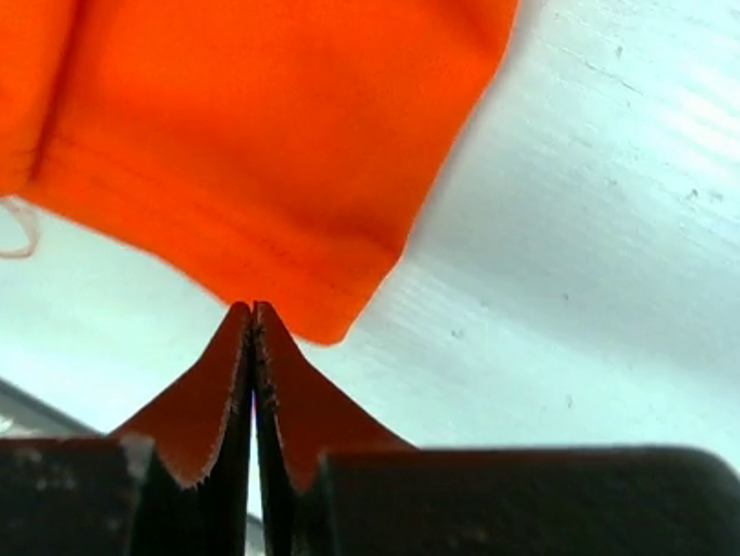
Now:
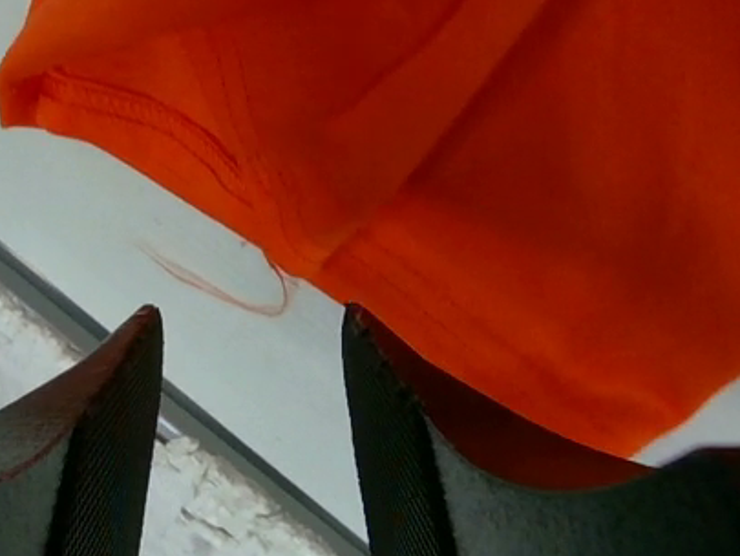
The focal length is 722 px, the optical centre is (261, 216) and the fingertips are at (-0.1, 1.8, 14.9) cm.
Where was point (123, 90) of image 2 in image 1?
out of view
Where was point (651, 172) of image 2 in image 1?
[282, 2]
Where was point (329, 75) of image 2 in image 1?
out of view
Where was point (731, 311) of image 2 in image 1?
[396, 131]
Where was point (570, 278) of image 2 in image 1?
[252, 133]
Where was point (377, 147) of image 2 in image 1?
[23, 30]
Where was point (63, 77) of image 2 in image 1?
out of view
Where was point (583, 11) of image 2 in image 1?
out of view
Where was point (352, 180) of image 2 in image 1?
[16, 74]
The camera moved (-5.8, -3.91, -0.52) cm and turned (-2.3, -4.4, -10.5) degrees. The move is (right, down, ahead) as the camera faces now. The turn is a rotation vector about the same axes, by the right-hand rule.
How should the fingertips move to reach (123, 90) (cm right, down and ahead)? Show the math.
Match in image 1: out of view, so can't triangulate
Estimated depth ≈ 19.9 cm
Right of the camera = (x - centre x) * depth / focal length = (123 - 261) * 19.9 / 722 = -3.8 cm
Down from the camera = (y - centre y) * depth / focal length = (90 - 216) * 19.9 / 722 = -3.5 cm
Offset = (right, down, depth) - fingertips = (-3.8, -3.5, 19.9) - (-0.1, 1.8, 14.9) = (-3.7, -5.3, 5.0) cm
Between the fingers? no
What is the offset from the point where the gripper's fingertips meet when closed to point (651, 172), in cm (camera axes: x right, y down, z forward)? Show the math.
Match in image 1: (282, 2)
Lens distortion: small
Corrected for the turn = (282, 2) rotated by (2.3, 4.4, 10.5) degrees = (380, -19)
Disparity in x = 380 - 651 = -271 px
Pixels from centre = 380 - 261 = 119 px
Depth = (focal length * move right - pixels from centre * move ahead) / disparity = (722 * (-5.8) - 119 * (-0.52)) / (-271) = (-4187.6 - (-61.88)) / (-271) = -4125.72 / (-271) = 15.2 cm
Right of the camera = (x - centre x) * depth / focal length = (651 - 261) * 15.2 / 722 = 8.2 cm
Down from the camera = (y - centre y) * depth / focal length = (172 - 216) * 15.2 / 722 = -0.9 cm
Offset = (right, down, depth) - fingertips = (8.2, -0.9, 15.2) - (-0.1, 1.8, 14.9) = (8.3, -2.7, 0.3) cm
Between the fingers? no
